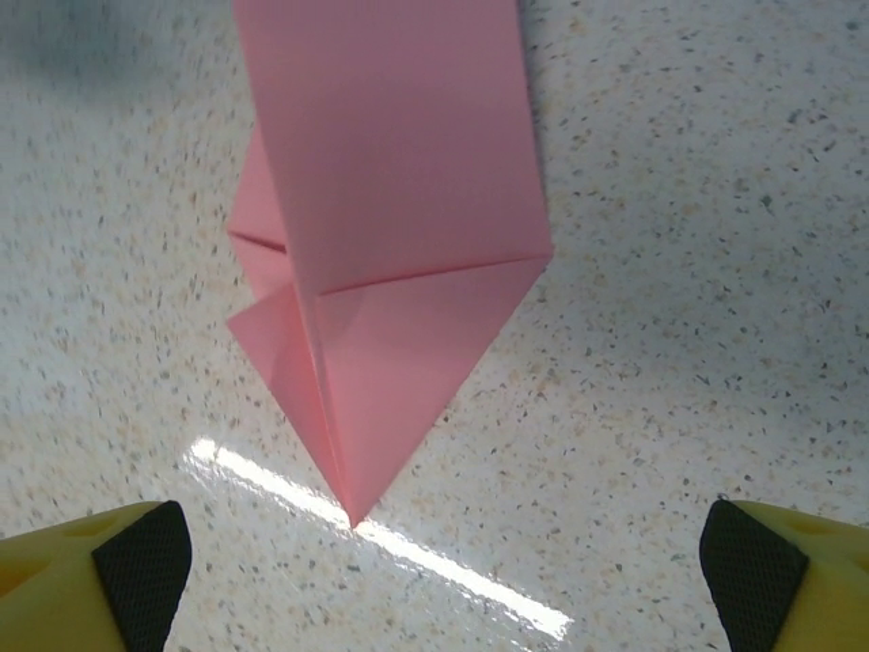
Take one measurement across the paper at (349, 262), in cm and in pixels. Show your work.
Actual size ≈ 12.7 cm
Opposite edges: (241, 262), (546, 262)
Size in pixels = 546 − 241 = 305 px
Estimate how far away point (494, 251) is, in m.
0.206
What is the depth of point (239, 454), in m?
0.225
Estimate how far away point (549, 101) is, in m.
0.205
